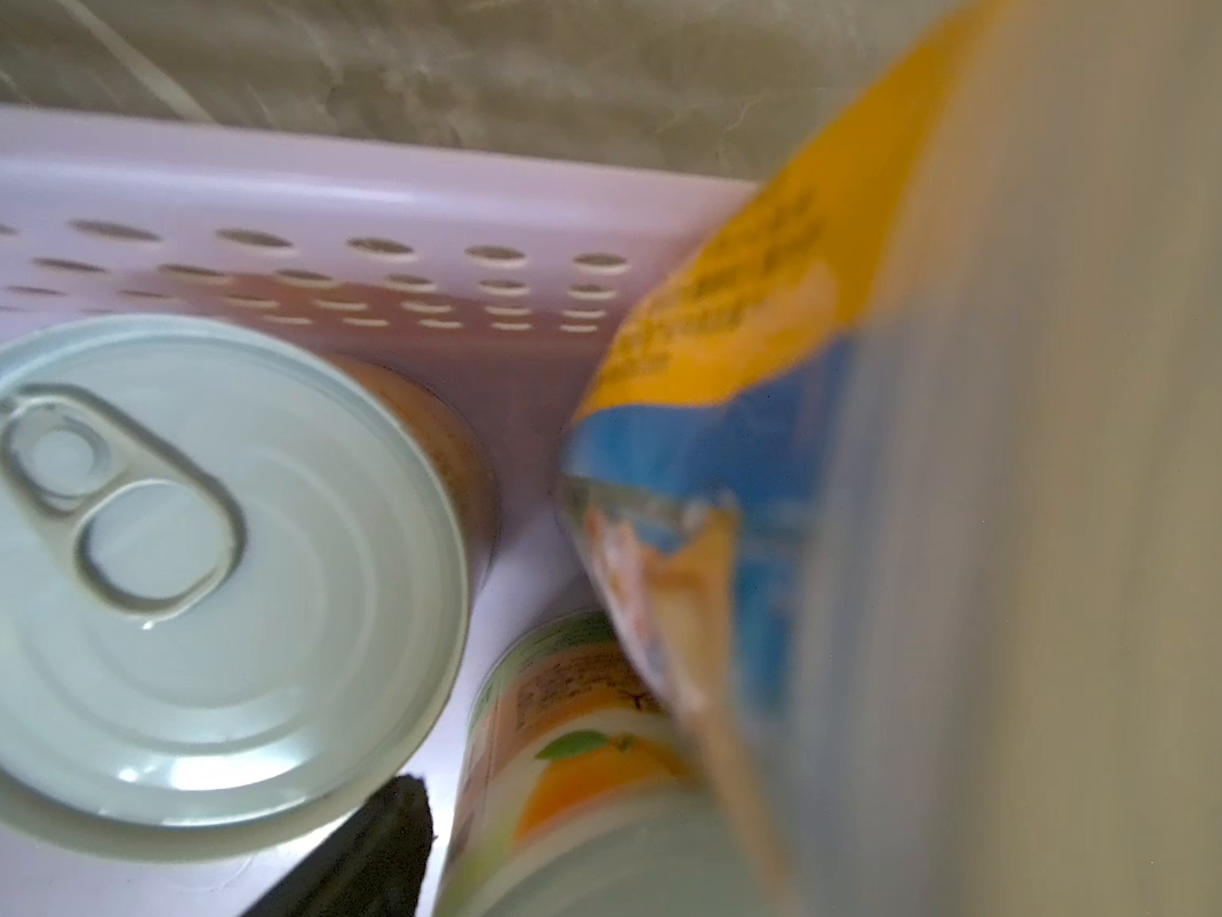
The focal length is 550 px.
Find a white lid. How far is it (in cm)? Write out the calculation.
Position in the image: (220, 713)
Opposite edges: (173, 318), (186, 825)
Apparent size = √((186 - 173)² + (825 - 318)²) = 507 px
True size ≈ 6.8 cm
Depth = focal length · true size / apparent size = 550 · 6.8 / 507 = 7.4 cm
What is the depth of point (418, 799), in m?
0.093
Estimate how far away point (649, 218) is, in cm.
6.3
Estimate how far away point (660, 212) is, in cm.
6.2
